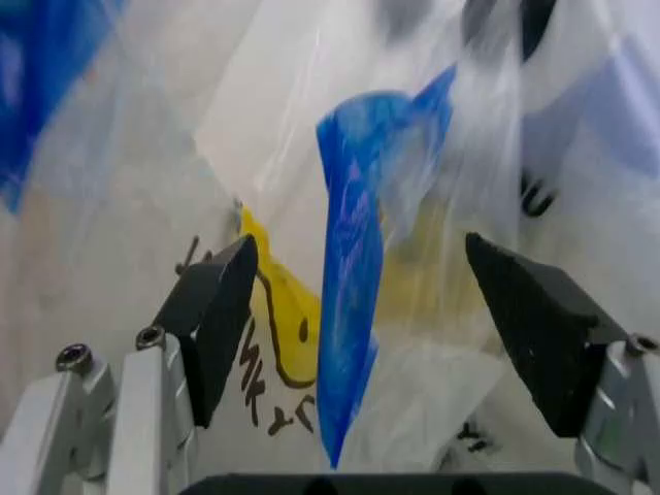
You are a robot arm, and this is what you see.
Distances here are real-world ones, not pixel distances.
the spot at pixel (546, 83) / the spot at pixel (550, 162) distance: 0.04 meters
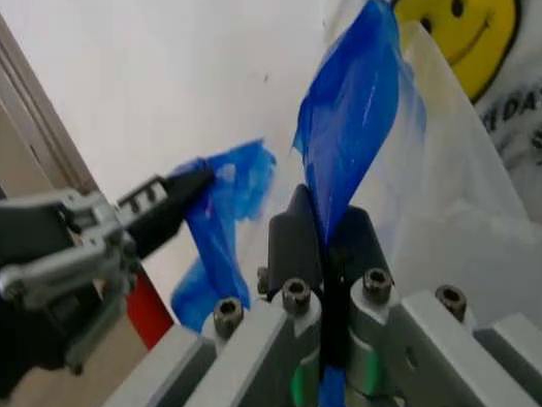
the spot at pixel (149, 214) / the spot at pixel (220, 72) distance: 0.37 meters
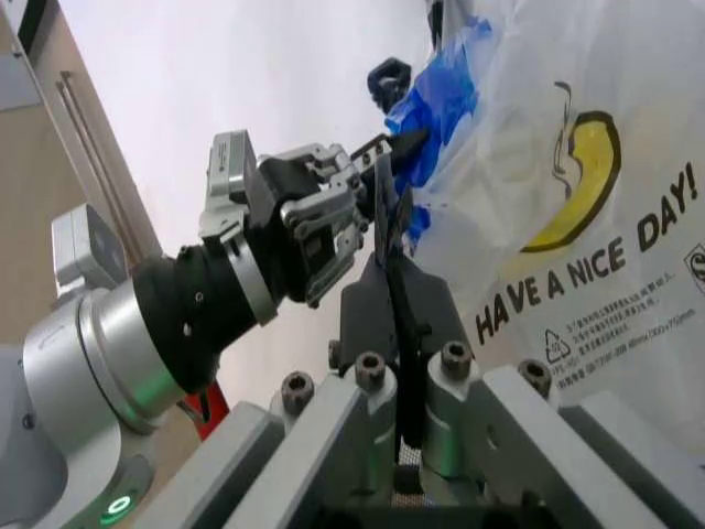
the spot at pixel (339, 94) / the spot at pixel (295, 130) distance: 0.10 meters
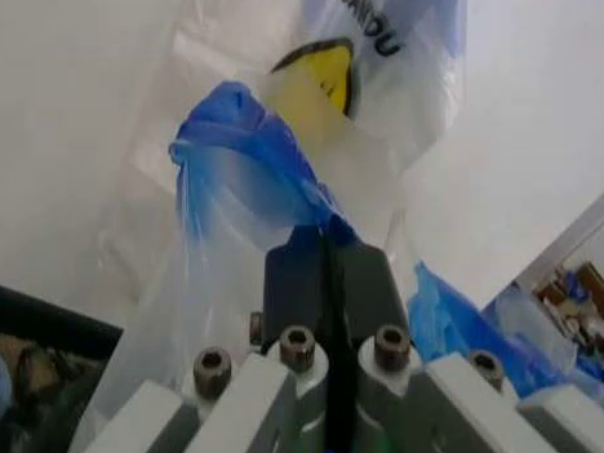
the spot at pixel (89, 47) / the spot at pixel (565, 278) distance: 3.89 meters
